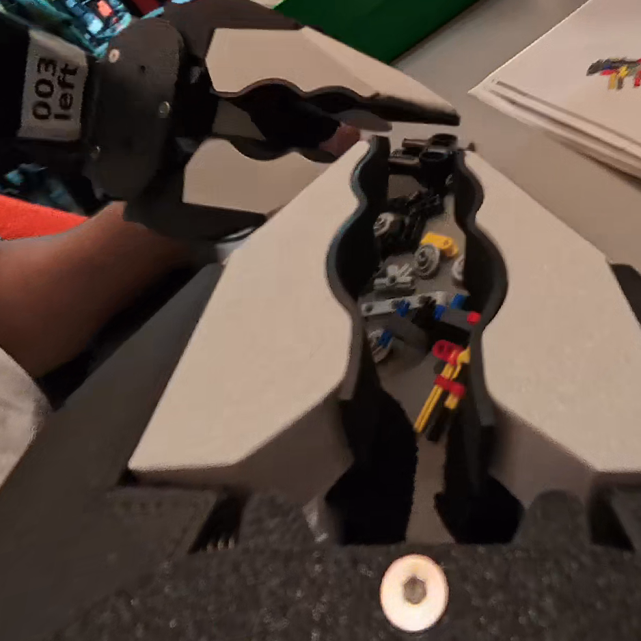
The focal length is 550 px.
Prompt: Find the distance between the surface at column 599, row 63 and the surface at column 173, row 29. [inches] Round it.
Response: It's about 10 in.

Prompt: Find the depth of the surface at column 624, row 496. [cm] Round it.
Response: About 6 cm from the camera.

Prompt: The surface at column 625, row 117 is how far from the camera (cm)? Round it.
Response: The surface at column 625, row 117 sits about 25 cm away.

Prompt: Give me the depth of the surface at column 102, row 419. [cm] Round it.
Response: Depth: 8 cm.

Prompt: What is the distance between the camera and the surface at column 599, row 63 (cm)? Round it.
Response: It's 30 cm away.

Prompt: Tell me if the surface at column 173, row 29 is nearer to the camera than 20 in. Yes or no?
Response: Yes.

